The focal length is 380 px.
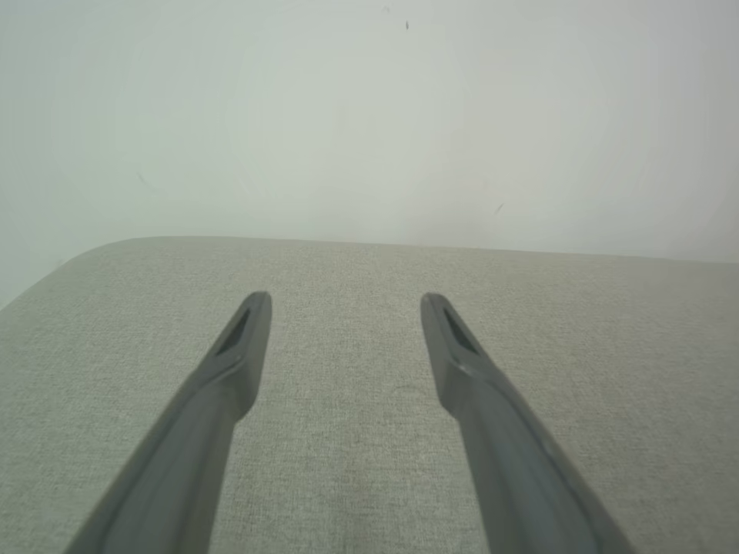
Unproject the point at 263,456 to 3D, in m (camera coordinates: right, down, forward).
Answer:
(-0.060, 0.101, 0.199)

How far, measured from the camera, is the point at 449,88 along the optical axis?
0.557 metres

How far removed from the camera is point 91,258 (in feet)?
1.310

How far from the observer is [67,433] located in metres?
0.198

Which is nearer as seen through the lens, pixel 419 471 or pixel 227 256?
pixel 419 471

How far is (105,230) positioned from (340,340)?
567 millimetres

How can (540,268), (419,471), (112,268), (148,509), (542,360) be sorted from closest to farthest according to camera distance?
(148,509), (419,471), (542,360), (112,268), (540,268)

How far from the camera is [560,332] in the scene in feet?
1.031

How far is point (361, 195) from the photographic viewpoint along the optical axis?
61.8cm

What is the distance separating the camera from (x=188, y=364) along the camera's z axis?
0.251m

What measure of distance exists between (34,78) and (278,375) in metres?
0.629

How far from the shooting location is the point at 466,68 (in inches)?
21.58

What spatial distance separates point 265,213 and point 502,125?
394 mm

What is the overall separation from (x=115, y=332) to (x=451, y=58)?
542mm

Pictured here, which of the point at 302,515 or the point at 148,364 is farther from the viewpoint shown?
the point at 148,364

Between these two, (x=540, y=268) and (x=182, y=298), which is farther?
(x=540, y=268)

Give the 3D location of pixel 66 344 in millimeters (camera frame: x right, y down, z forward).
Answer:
(-238, 52, 262)

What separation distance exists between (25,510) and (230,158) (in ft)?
1.708

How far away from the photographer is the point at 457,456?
20.9cm

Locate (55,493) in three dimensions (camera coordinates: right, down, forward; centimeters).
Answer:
(-16.5, 11.5, 16.9)

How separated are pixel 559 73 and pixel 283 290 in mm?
513

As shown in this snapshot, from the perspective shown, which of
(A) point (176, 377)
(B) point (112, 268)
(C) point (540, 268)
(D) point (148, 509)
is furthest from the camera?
(C) point (540, 268)

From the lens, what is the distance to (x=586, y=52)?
0.551m
